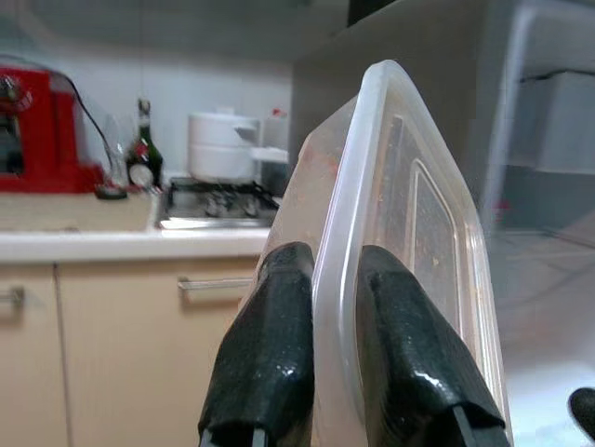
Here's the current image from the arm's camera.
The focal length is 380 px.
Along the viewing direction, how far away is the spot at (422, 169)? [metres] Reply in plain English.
Looking through the camera, the spot at (422, 169) is about 0.182 m away.

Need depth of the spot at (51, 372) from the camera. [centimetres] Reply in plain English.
The z-distance from the camera to the spot at (51, 372) is 65.3 cm.

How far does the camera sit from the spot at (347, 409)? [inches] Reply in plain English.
The camera is separated from the spot at (347, 409) by 2.9 in.

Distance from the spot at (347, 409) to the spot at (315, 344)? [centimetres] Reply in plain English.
Measured in 3D, the distance from the spot at (315, 344) to the spot at (347, 409) is 1.4 cm.

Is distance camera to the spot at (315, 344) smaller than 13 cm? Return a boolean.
true

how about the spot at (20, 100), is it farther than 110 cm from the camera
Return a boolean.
false

